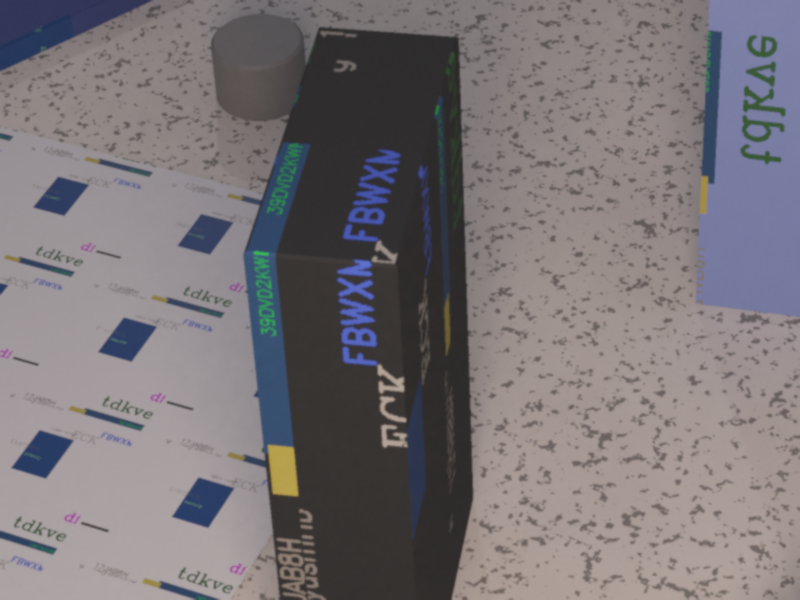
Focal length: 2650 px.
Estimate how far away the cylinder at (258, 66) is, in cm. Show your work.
True size ≈ 4.0 cm
Opposite edges: (255, 14), (263, 120)
Apparent size = √((263 - 255)² + (120 - 14)²) = 106 px
Distance = focal length · true size / apparent size = 2650 · 4.0 / 106 = 100.0 cm
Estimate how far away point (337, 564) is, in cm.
70.3
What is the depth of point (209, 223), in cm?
91.4
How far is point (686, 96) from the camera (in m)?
0.956
